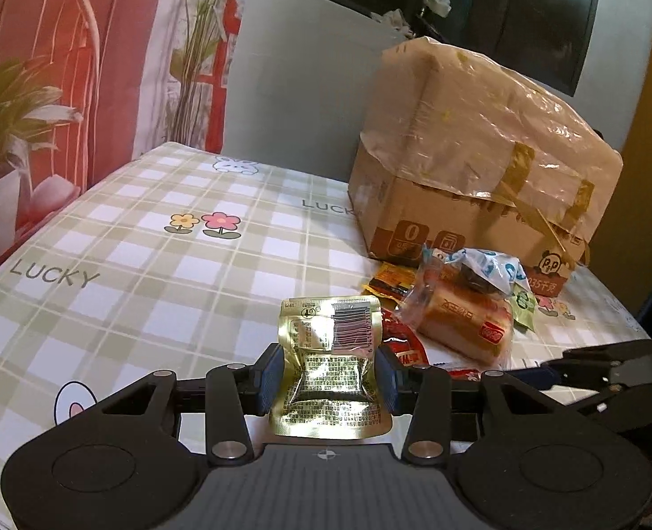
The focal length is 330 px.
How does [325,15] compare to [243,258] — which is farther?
[325,15]

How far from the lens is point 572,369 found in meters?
0.189

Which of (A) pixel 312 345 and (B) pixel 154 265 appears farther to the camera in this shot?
(B) pixel 154 265

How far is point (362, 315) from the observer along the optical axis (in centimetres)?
15.1

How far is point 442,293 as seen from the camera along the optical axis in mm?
249

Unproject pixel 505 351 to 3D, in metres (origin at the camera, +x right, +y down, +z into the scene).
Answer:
(0.146, 0.069, 0.236)

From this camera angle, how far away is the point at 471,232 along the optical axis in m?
0.326

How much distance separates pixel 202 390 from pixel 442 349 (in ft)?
0.703

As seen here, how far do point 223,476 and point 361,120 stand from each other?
5.762ft

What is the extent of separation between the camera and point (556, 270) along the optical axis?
35.7 centimetres

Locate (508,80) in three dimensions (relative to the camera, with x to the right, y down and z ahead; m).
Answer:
(0.165, -0.168, 0.236)

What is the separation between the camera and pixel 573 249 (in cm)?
33.9

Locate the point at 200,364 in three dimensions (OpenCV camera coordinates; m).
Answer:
(-0.077, 0.061, 0.189)

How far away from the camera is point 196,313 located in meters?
0.222

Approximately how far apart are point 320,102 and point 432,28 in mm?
623

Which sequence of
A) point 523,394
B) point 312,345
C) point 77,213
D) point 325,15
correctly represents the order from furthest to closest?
point 325,15, point 77,213, point 312,345, point 523,394

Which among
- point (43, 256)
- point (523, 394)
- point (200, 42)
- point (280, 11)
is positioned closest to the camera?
point (523, 394)

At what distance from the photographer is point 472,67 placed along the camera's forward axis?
0.233 m

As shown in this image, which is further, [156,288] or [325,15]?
[325,15]

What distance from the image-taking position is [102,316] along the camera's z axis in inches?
7.54

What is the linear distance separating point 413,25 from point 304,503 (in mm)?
1624

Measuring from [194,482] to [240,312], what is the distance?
192 millimetres

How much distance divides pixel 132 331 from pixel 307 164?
1.430 meters
